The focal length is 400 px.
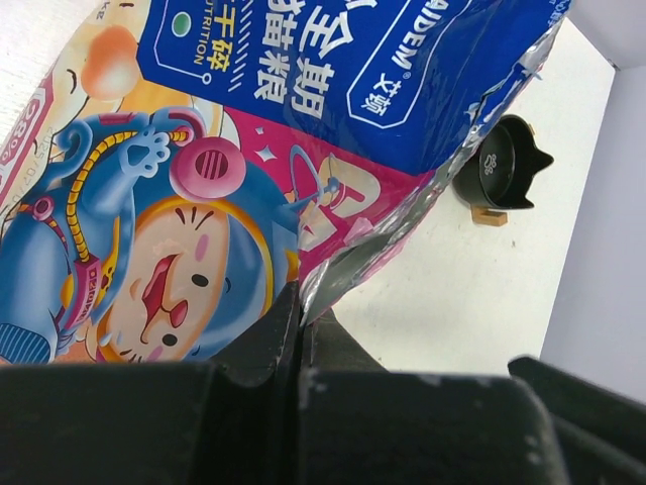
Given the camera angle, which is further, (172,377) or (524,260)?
(524,260)

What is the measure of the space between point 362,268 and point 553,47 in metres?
0.71

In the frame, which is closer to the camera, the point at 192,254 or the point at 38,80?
the point at 192,254

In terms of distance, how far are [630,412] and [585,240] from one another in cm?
70.0

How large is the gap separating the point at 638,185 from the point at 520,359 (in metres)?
0.71

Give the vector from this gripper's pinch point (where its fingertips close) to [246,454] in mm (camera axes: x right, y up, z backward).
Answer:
(-5, -12, 95)

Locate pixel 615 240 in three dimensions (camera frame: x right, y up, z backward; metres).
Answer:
(0.549, 0.011, -0.732)

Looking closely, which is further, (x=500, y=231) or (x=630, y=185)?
(x=630, y=185)

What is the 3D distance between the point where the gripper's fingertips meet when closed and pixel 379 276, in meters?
0.37

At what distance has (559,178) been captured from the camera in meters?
0.70

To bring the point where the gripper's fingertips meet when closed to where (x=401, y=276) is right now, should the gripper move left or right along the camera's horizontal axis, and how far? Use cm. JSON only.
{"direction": "right", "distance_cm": 11.3}

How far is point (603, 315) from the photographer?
72.7cm

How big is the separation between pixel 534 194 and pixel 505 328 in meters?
0.24

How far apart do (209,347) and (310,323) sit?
84 millimetres

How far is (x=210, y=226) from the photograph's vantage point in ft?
0.58

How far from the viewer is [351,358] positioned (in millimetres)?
81

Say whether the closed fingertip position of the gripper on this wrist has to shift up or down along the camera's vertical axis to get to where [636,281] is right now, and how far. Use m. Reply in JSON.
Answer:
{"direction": "down", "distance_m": 0.044}

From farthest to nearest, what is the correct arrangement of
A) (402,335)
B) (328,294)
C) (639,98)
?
(639,98)
(402,335)
(328,294)

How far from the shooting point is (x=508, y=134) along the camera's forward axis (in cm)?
56.2

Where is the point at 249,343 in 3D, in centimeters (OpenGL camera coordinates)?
(-1.6, -2.1, -8.9)

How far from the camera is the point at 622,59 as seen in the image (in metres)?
0.73

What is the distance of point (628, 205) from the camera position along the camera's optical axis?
2.373 ft

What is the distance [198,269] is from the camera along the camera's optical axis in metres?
0.17

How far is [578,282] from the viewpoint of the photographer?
2.521 feet

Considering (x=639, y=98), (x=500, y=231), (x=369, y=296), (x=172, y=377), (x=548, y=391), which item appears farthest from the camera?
(x=639, y=98)

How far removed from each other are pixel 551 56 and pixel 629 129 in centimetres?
25.2

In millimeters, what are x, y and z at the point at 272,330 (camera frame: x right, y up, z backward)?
(-12, -20, -96)
